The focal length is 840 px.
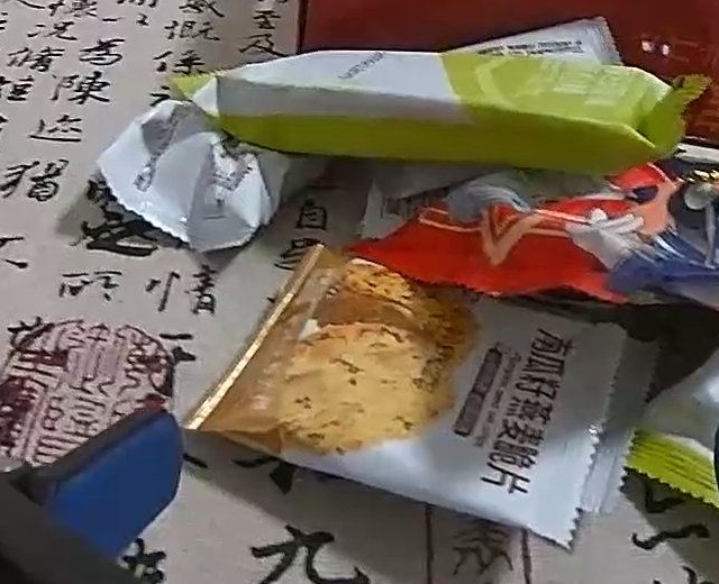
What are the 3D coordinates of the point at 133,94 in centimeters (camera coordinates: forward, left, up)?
(28.8, 8.2, 6.9)

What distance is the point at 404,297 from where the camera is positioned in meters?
0.193

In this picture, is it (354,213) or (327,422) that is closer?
(327,422)

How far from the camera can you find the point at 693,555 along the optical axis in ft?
0.566

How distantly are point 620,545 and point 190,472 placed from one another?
0.311 ft

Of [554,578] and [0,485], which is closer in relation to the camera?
[0,485]

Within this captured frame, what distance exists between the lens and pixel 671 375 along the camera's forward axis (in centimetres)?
19.9

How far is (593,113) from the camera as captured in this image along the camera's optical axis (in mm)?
191

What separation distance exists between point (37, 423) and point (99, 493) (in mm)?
76

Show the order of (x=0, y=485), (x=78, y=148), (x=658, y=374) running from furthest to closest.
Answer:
1. (x=78, y=148)
2. (x=658, y=374)
3. (x=0, y=485)

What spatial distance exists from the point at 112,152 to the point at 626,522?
0.168 m

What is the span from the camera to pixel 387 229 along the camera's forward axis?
0.758 ft

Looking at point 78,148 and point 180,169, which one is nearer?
point 180,169

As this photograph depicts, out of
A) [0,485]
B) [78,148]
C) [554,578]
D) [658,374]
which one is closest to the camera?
[0,485]

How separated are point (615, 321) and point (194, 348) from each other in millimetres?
105

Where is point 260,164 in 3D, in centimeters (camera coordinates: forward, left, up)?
(23.6, 2.9, 3.6)

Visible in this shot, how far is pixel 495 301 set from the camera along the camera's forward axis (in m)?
0.193

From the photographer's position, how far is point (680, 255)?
0.163 metres

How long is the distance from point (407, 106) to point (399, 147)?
0.51 inches

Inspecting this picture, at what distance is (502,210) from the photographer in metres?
0.187

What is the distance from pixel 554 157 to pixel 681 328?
5.9cm

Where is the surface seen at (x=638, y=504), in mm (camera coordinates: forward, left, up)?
(182, -63, -50)

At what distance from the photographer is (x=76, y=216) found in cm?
23.5
